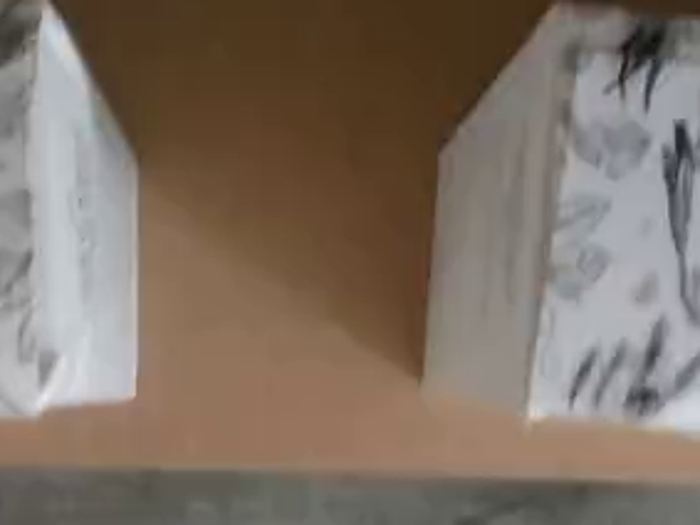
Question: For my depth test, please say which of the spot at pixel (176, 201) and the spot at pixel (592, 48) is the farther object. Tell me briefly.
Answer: Probably the spot at pixel (176, 201).

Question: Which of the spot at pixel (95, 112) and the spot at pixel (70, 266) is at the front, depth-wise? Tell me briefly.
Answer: The spot at pixel (70, 266) is closer to the camera.

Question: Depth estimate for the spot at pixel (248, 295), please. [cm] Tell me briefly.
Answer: 41cm, roughly.

